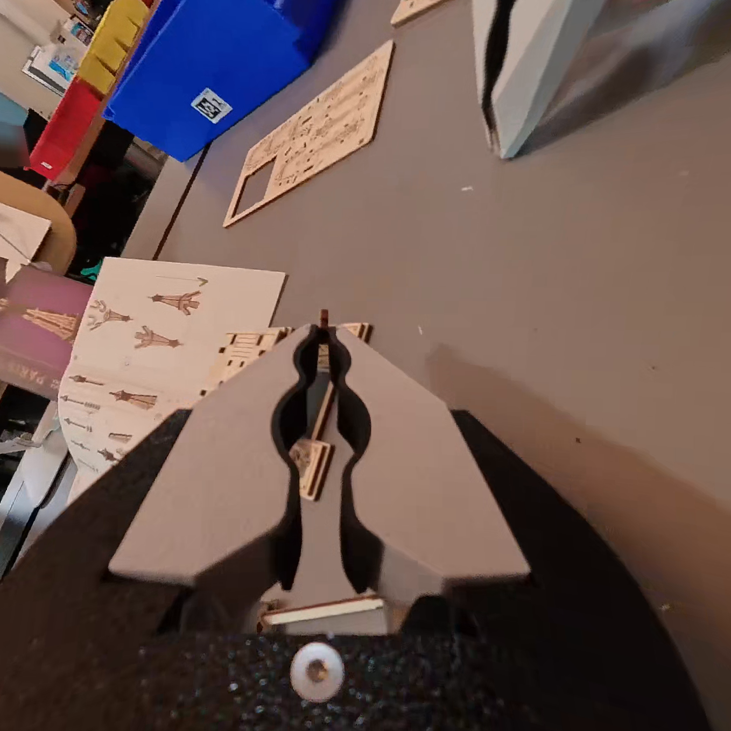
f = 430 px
[request] I'd like the distance from the camera to the surface at x=115, y=470.
[reply] Around 7.6 cm.
[request] Tell me the distance from the viewpoint to the instruction leaflet at x=162, y=350.
[reply] Around 27.6 cm.
[request] Of the surface at x=226, y=253 and the surface at x=489, y=102, which is a longer way from the camera?
[reply] The surface at x=226, y=253.
[request] Check whether the surface at x=718, y=537 lies at a greater depth than the surface at x=695, y=18. Write 1 for yes and 0 for no.
[reply] 0
[request] How far back from the surface at x=121, y=505 is the surface at x=677, y=420 along the optical axis?
[reply] Around 5.1 cm.
